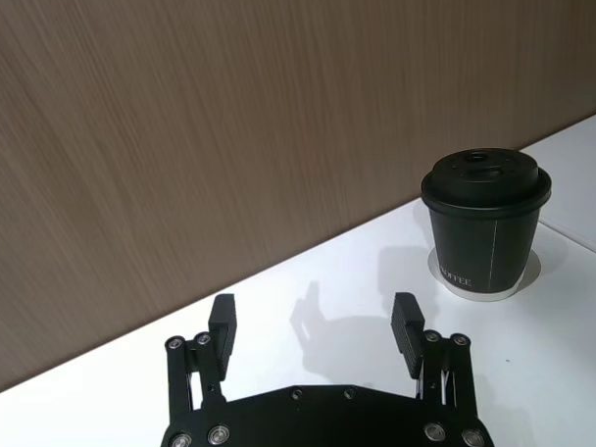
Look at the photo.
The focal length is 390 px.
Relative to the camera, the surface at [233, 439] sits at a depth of 10.8 cm.
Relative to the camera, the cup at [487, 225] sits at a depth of 26.3 cm.
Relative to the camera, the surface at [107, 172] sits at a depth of 31.5 cm.
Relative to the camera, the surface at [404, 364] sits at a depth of 27.6 cm.
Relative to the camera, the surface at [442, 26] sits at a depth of 40.6 cm.
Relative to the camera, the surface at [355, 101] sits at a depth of 39.5 cm.
